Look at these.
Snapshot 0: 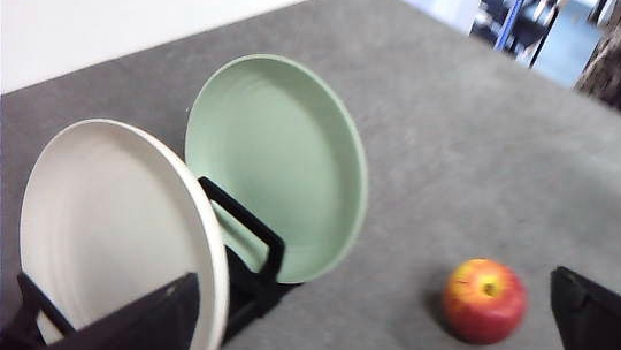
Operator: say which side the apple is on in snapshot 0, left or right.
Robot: right
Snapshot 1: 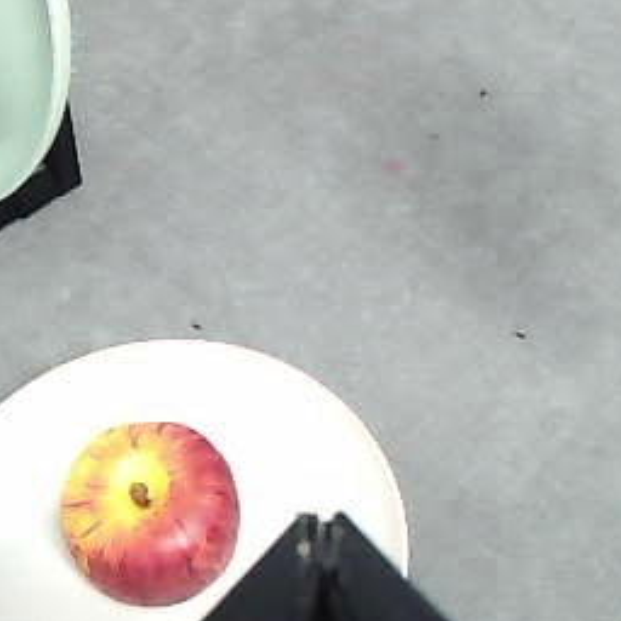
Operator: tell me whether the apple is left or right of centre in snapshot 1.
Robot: left
